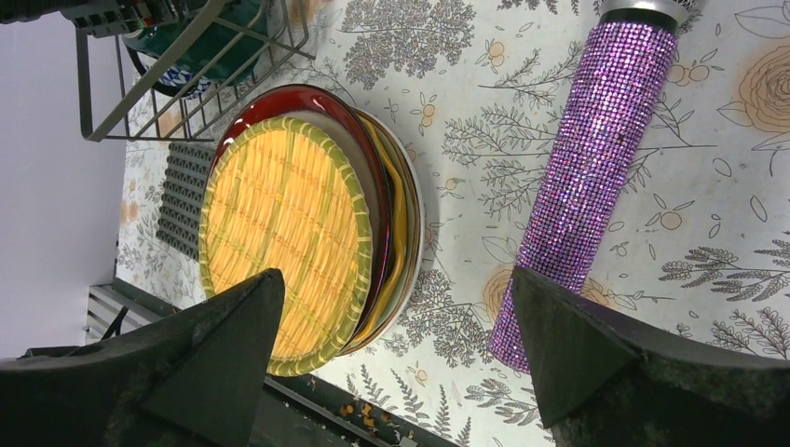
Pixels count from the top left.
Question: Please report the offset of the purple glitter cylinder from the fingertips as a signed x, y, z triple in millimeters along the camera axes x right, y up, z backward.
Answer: 107, 101, -35

